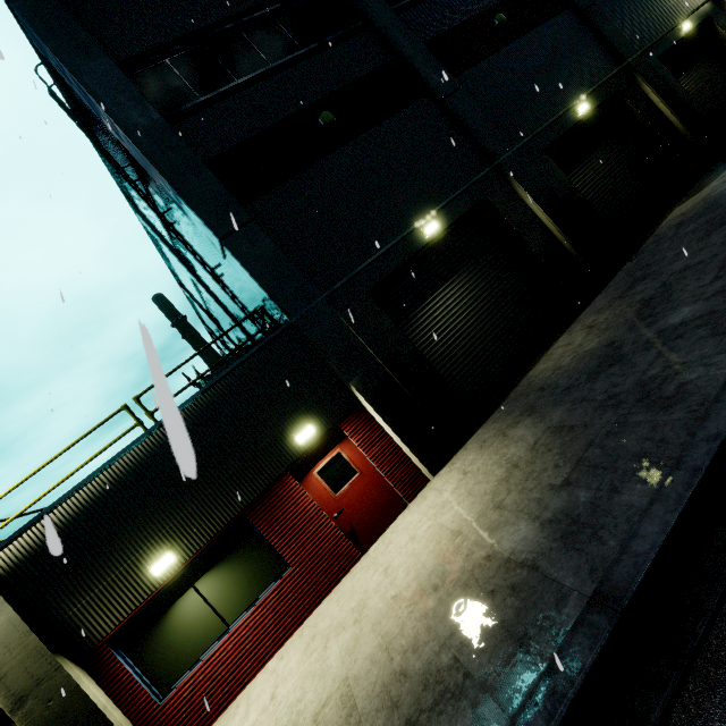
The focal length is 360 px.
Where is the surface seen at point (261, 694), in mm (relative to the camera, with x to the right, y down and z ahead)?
(-1734, 5666, 6199)

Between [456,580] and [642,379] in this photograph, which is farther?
[642,379]

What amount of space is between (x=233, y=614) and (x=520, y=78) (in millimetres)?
17238

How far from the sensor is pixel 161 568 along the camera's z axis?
688cm

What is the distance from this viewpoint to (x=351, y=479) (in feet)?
27.3

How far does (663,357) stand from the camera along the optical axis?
571cm

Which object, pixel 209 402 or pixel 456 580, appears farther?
pixel 209 402

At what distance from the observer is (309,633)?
6727 millimetres

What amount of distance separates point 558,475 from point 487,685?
2803 millimetres

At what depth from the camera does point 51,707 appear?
6.08 metres

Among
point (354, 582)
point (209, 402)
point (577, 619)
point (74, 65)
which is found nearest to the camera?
point (577, 619)

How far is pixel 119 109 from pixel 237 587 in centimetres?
1102

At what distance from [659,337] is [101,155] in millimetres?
17451

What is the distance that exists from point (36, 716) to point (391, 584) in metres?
6.28

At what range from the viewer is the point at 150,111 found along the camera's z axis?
869cm

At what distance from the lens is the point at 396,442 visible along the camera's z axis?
859 centimetres

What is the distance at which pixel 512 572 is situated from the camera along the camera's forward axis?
4367 millimetres

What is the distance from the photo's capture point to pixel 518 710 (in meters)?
3.07

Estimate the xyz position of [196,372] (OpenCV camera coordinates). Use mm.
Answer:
(-7346, 426, 16047)

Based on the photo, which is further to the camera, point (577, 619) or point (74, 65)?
point (74, 65)

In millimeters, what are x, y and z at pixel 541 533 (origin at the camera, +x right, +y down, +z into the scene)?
(2230, 2131, 4531)

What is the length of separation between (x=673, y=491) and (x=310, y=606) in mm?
6784

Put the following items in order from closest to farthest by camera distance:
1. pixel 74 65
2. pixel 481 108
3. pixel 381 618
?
pixel 381 618, pixel 74 65, pixel 481 108
